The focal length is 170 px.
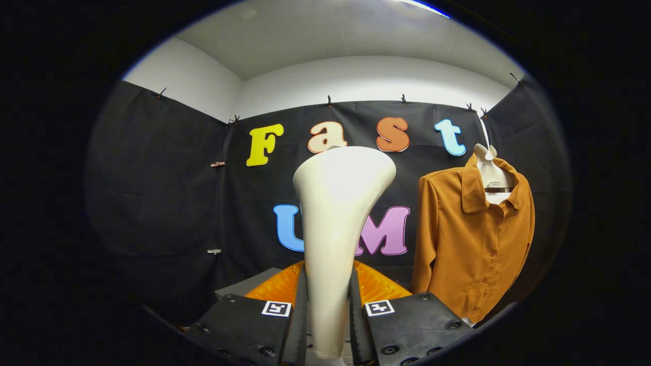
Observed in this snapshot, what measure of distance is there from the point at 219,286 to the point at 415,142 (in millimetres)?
1797

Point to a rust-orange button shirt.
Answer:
[472, 244]

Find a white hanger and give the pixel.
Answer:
(489, 170)

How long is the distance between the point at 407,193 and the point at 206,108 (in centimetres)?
183.9

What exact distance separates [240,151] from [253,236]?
693 millimetres

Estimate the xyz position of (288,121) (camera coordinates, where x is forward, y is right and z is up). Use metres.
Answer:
(1.061, -0.252, 0.485)

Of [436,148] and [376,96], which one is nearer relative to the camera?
[436,148]

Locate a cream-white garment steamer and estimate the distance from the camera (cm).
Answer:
(336, 224), 11.4 cm

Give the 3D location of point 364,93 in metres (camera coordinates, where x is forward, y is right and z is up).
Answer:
(1.081, 0.287, 0.786)

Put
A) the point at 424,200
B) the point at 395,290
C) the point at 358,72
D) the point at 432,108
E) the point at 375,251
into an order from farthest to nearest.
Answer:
the point at 358,72
the point at 432,108
the point at 375,251
the point at 424,200
the point at 395,290

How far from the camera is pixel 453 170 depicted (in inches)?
12.84

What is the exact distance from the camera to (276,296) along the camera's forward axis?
0.075 metres

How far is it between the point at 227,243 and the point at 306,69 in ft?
6.403

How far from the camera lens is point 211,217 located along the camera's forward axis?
976 millimetres

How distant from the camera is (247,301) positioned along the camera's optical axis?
0.058 metres

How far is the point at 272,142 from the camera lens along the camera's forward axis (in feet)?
3.427

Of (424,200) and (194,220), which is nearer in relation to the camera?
(424,200)

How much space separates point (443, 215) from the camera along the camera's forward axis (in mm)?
298

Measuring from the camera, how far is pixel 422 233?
0.314 meters

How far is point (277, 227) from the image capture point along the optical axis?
931 millimetres
